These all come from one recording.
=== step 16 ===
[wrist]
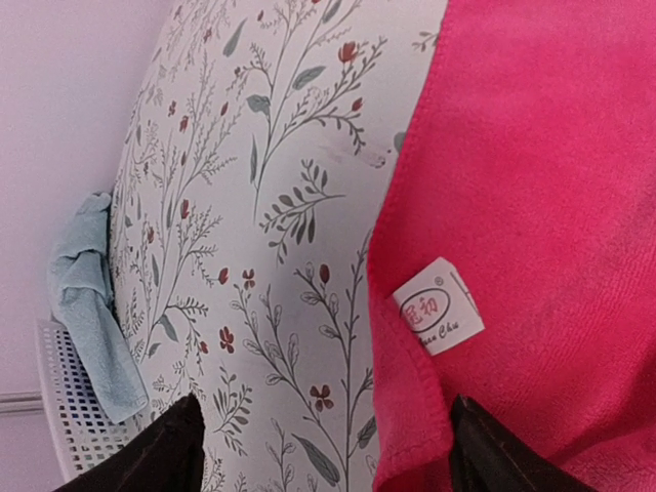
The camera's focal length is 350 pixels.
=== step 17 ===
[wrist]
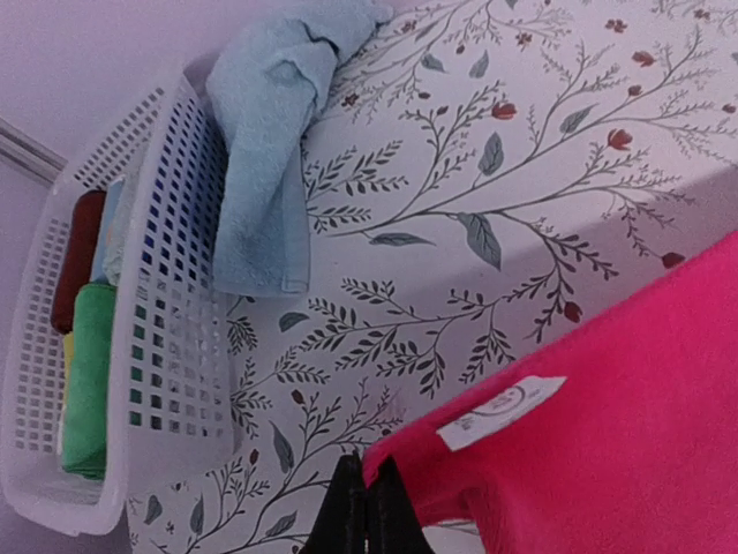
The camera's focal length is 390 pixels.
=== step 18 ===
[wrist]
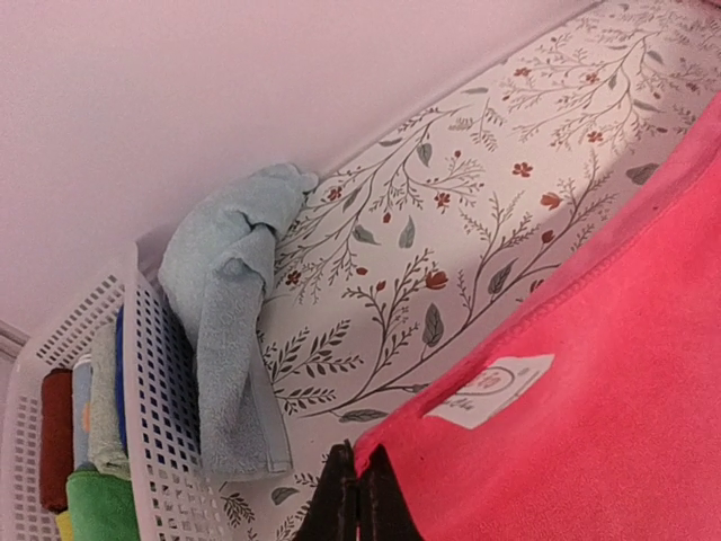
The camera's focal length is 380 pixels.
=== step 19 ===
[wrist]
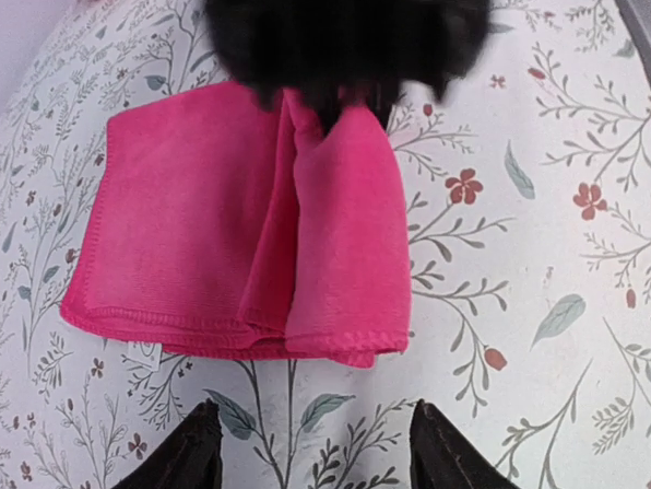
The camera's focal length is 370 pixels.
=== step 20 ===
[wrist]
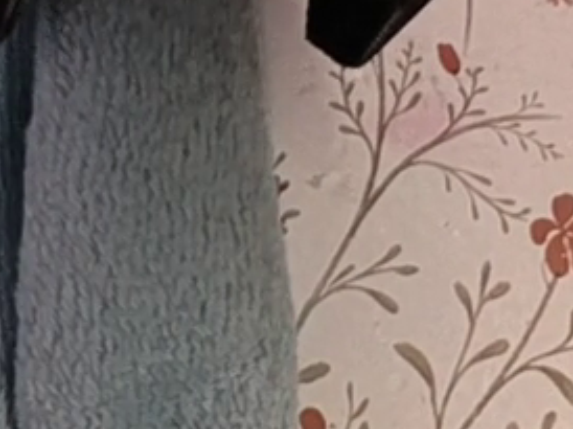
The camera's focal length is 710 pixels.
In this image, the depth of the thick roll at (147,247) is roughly 9.2 centimetres.
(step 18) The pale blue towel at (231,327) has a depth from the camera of 25.9 centimetres.
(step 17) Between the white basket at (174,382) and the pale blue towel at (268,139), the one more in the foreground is the white basket.
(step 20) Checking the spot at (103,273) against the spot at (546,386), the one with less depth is the spot at (103,273).
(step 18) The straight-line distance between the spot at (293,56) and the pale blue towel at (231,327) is 24.1 centimetres.
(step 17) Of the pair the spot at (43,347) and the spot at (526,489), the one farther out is the spot at (43,347).
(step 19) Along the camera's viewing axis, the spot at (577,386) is 12.3 centimetres out.
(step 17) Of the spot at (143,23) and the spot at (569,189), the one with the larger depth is the spot at (143,23).
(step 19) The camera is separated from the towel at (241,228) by 17.8 centimetres.
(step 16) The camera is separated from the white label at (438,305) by 11.5 centimetres.
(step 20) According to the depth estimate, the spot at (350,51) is 12.2 centimetres from the camera.
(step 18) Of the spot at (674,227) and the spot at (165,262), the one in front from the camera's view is the spot at (674,227).
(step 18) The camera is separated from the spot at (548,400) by 18.1 centimetres.
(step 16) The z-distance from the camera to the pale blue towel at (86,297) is 32.9 centimetres.
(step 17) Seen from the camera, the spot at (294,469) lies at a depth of 20.1 centimetres.
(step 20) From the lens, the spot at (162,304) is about 9.1 centimetres away.
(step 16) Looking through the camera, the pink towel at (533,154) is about 9.3 centimetres away.
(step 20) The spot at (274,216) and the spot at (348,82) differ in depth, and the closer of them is the spot at (274,216).
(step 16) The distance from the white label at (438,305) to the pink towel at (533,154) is 6.0 centimetres.
